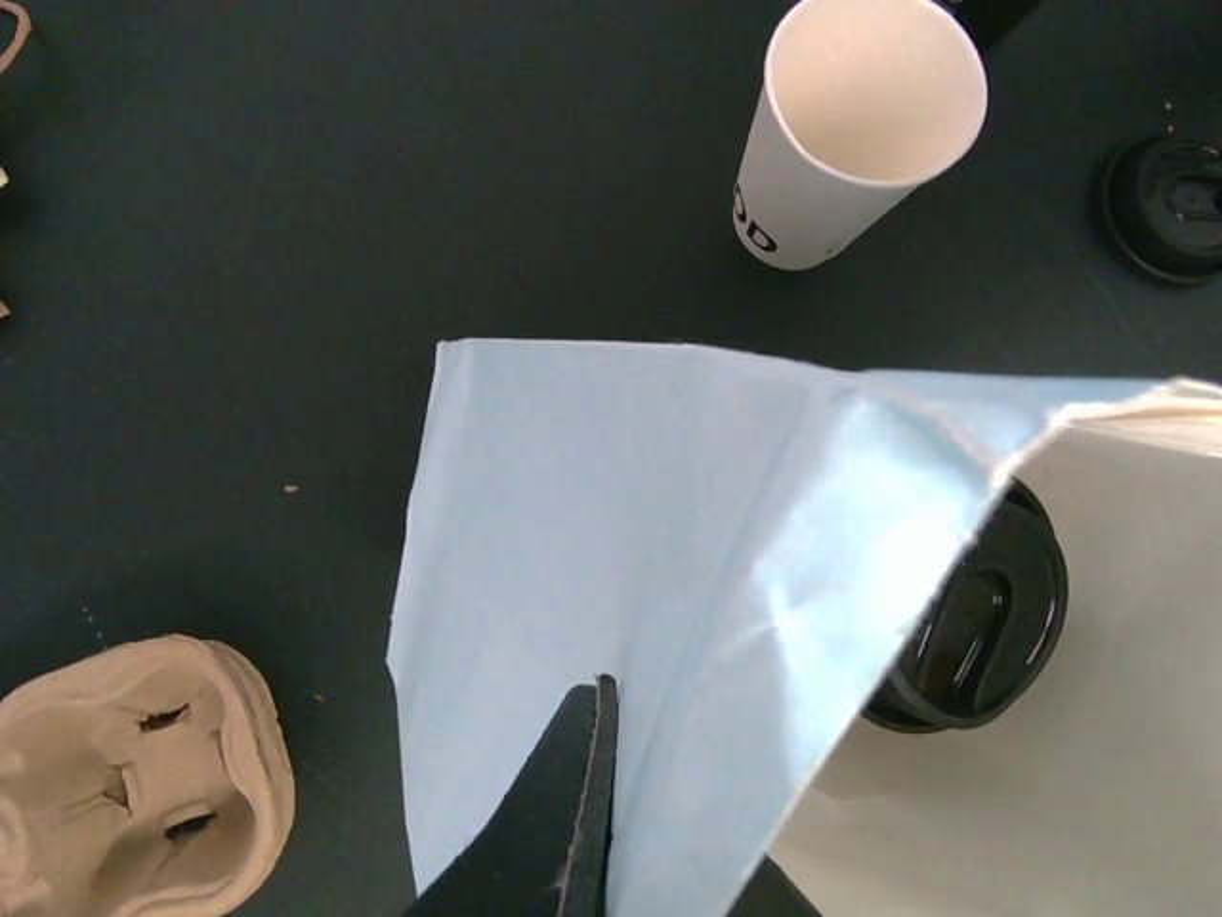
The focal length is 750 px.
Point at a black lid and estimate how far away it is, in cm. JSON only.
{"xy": [1165, 182], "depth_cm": 39.6}
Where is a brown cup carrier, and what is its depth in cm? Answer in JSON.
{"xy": [146, 774], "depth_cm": 31.2}
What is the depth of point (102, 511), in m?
0.343
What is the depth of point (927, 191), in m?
0.404
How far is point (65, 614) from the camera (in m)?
0.335
